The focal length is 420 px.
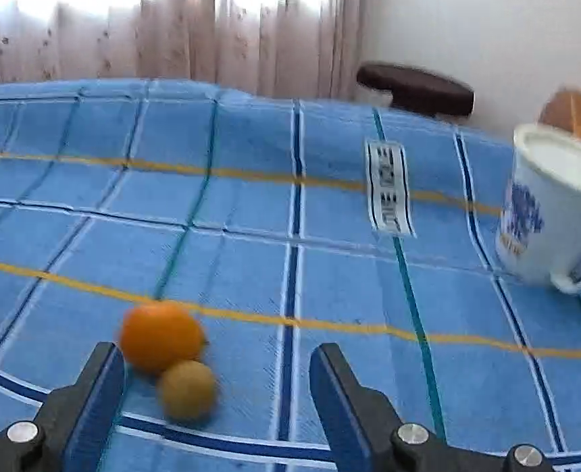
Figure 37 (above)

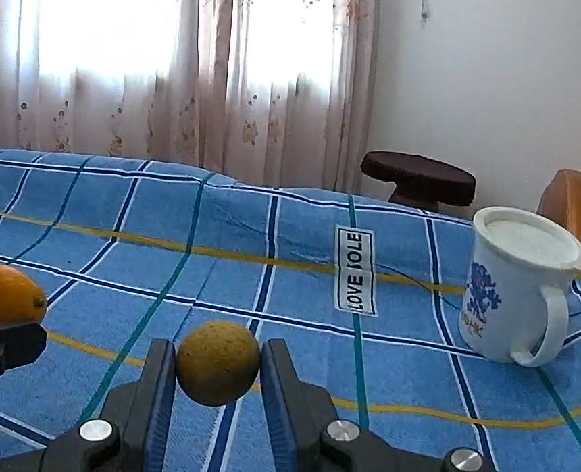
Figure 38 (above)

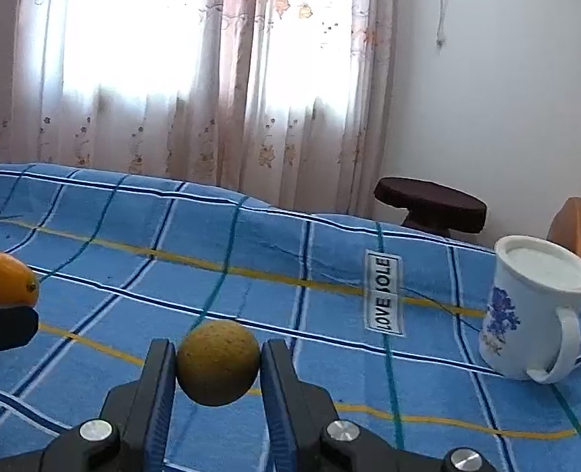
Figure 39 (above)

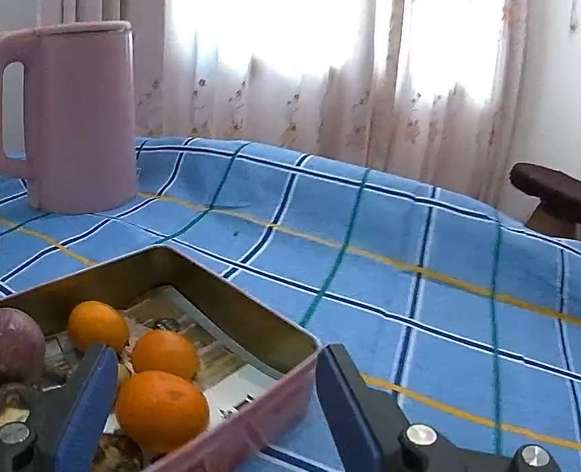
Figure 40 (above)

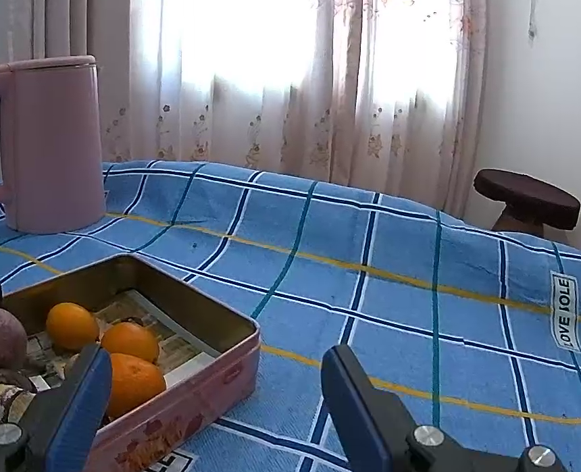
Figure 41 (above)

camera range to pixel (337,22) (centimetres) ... 135
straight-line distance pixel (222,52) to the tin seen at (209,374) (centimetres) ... 121
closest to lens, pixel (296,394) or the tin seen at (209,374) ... tin seen at (209,374)
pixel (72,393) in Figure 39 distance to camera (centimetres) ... 21
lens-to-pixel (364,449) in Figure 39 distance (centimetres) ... 7
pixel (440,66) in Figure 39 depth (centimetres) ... 225
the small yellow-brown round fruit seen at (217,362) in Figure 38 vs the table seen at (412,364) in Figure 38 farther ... table
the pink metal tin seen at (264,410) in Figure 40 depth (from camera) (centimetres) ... 18
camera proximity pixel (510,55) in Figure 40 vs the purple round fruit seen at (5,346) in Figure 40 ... purple round fruit seen at (5,346) in Figure 40
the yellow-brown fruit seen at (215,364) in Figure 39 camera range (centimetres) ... 11
